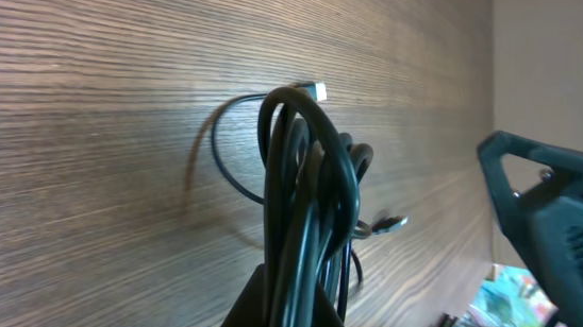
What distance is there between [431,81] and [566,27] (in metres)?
0.478

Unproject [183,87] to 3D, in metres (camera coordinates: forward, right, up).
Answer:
(0.187, -0.059, 0.042)

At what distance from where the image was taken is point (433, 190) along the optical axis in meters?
0.504

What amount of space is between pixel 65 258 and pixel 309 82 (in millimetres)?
198

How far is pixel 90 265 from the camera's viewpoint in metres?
0.154

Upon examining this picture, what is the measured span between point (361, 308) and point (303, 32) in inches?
10.55

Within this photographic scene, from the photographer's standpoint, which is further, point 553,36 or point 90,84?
point 553,36

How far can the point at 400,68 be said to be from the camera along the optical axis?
40.4 centimetres

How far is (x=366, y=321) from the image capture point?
0.357 m

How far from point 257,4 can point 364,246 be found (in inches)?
9.61

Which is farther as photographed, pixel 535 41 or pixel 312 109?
pixel 535 41

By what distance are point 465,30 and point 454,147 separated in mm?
219

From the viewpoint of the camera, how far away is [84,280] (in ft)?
0.499

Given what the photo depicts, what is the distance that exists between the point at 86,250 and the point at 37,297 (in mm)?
24

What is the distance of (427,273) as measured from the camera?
49.5 centimetres

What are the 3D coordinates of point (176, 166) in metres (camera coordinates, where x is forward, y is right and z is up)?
(0.185, -0.062, -0.001)

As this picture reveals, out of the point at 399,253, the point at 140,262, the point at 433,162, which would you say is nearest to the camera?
the point at 140,262

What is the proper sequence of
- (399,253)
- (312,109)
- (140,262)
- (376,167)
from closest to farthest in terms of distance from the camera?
1. (312,109)
2. (140,262)
3. (376,167)
4. (399,253)

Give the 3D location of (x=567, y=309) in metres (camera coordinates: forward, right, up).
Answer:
(0.156, 0.125, -0.066)

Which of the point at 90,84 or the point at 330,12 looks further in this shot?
the point at 330,12

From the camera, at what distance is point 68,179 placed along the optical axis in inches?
5.76

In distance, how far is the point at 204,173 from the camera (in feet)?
0.655

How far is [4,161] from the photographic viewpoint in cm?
13.0
